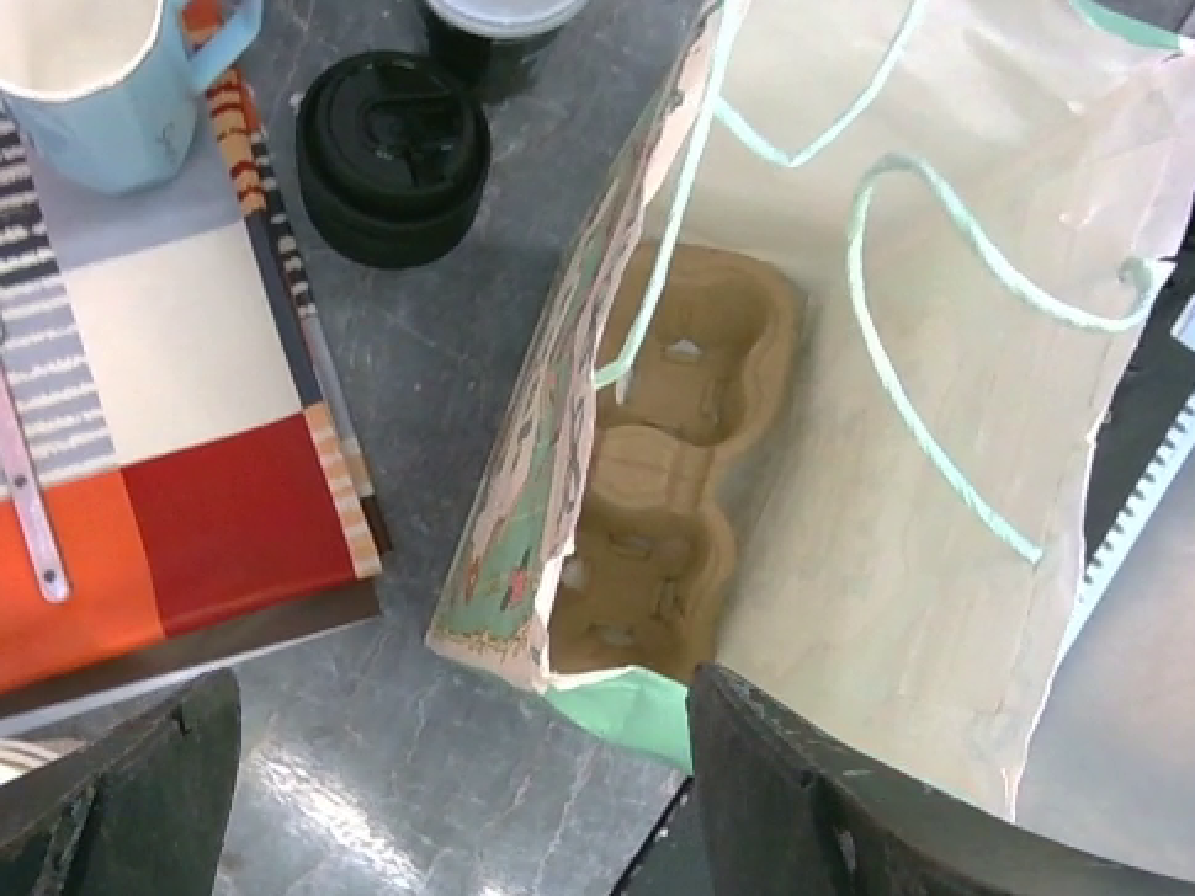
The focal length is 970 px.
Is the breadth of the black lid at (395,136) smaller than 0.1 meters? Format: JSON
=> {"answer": true}
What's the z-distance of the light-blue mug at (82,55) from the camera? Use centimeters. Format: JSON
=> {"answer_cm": 39.3}
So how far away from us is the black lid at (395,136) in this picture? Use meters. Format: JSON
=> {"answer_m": 0.428}
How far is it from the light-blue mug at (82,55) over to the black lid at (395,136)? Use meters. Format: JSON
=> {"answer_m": 0.132}
